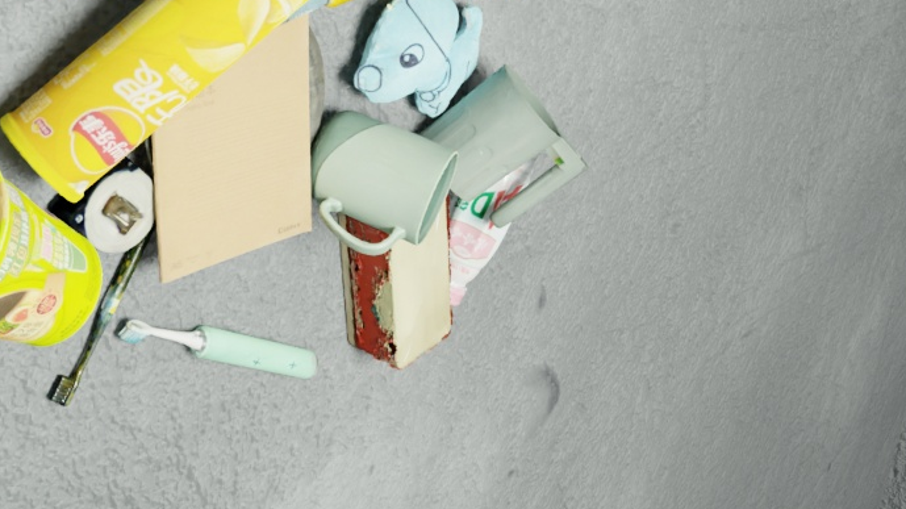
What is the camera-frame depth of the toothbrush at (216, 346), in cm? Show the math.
Edge pixels: (120, 324), (316, 366)
True size across the view ≈ 16.4 cm
Size in pixels = √((316 - 120)² + (366 - 324)²) = 200 px
Focal length ≈ 1210 px
Depth = focal length × true size / size in pixels = 1210 × 16.4 / 200 = 99.2 cm
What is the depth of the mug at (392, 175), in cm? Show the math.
Edge pixels: (311, 159), (444, 207)
True size across the view ≈ 11.4 cm
Size in pixels = √((444 - 311)² + (207 - 159)²) = 141 px
Depth = focal length × true size / size in pixels = 1210 × 11.4 / 141 = 97.8 cm
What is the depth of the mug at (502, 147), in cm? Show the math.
Edge pixels: (459, 100), (537, 203)
True size across the view ≈ 11.7 cm
Size in pixels = √((537 - 459)² + (203 - 100)²) = 129 px
Depth = focal length × true size / size in pixels = 1210 × 11.7 / 129 = 109.7 cm
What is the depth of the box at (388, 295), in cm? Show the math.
Edge pixels: (447, 200), (393, 367)
True size across the view ≈ 15.9 cm
Size in pixels = √((447 - 393)² + (367 - 200)²) = 176 px
Depth = focal length × true size / size in pixels = 1210 × 15.9 / 176 = 109.3 cm
